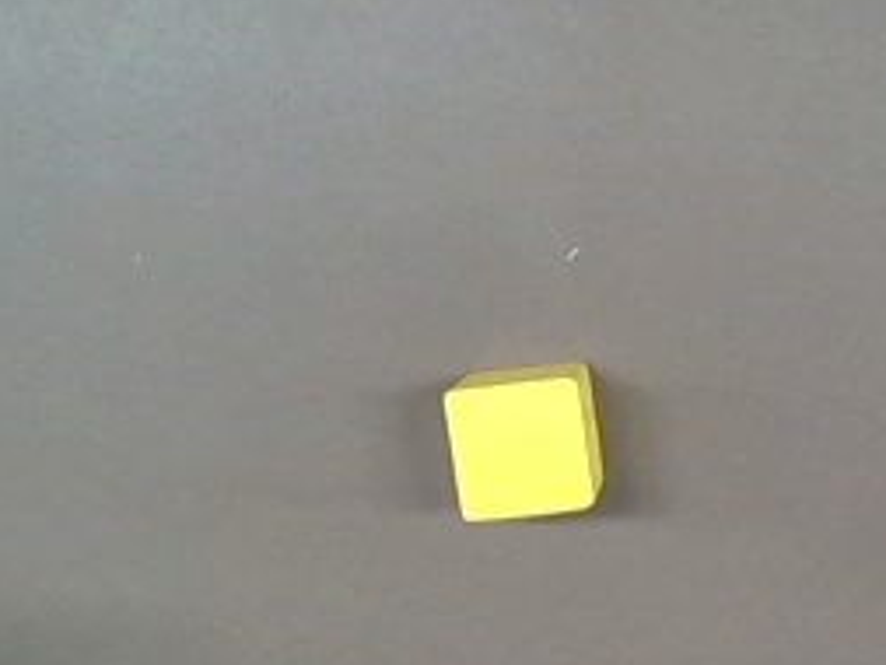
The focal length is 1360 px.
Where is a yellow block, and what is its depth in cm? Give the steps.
Location: (523, 425)
Opposite edges: (515, 372), (533, 515)
Size in pixels = sqrt((533 - 515)^2 + (515 - 372)^2) = 144 px
True size: about 5.2 cm
Distance = focal length * true size / size in pixels = 1360 * 5.2 / 144 = 49.1 cm
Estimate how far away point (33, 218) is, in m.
0.54
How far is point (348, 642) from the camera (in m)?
0.57
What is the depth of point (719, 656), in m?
0.56
